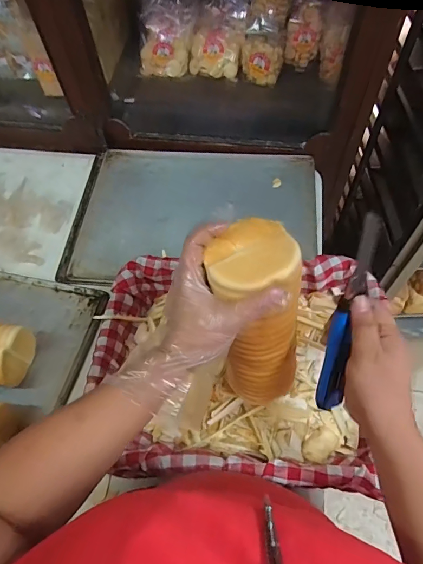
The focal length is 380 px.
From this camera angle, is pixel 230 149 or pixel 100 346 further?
pixel 230 149

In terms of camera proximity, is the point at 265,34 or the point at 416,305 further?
the point at 416,305

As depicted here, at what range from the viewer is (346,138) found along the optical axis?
0.754 metres

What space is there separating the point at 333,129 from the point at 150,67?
1.338 feet

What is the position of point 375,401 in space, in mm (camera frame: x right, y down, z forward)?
(141, 103, 327)

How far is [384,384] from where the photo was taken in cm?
32.6

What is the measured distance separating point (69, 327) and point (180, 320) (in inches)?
14.65

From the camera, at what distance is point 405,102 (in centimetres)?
83.4

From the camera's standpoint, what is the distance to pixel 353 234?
1207 mm

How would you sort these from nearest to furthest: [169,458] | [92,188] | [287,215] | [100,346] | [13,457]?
1. [13,457]
2. [169,458]
3. [100,346]
4. [287,215]
5. [92,188]

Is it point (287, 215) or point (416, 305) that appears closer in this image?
point (287, 215)

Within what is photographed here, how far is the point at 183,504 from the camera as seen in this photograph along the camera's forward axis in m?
0.242

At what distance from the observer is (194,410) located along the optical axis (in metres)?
0.532

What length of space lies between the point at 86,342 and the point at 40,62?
56.7 centimetres

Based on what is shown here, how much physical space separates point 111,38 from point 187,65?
168 mm

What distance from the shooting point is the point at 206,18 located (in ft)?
2.571

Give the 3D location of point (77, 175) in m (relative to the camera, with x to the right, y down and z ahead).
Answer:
(-0.289, -0.230, 0.820)

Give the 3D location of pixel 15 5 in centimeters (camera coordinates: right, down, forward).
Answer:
(-36.0, -50.8, 69.7)

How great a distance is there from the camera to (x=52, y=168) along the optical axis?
827 mm

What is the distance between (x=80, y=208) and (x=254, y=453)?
22.38 inches

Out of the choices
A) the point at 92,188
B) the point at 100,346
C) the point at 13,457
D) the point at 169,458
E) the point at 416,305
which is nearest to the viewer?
the point at 13,457

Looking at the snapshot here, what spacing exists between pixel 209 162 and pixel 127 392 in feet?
2.119

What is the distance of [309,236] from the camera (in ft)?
2.226
